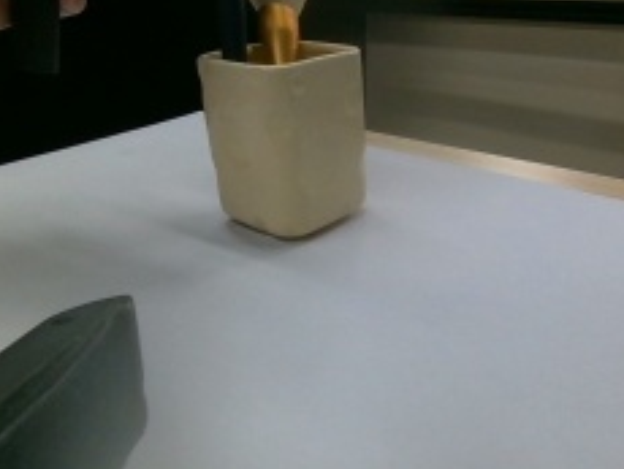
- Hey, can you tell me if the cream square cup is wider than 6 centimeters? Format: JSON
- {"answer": true}
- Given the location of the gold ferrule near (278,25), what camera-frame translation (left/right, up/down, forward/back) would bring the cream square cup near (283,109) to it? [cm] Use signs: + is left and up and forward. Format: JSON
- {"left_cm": 1.1, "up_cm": 6.7, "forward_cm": 4.6}
